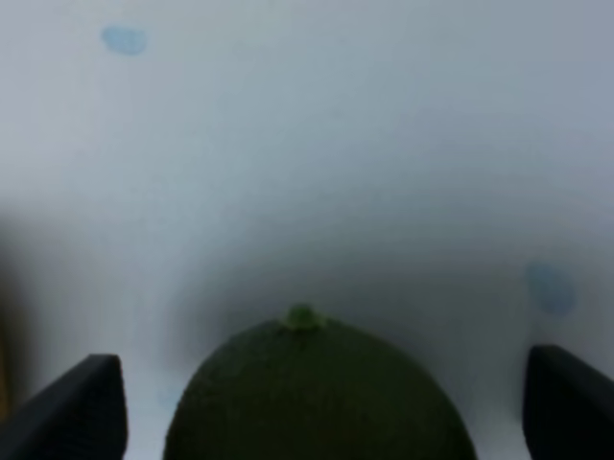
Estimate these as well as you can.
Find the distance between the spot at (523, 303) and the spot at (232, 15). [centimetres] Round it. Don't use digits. nine centimetres
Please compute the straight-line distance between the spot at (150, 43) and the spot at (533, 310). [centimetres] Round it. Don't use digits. eleven centimetres
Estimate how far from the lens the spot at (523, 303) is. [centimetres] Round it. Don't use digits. thirteen centimetres
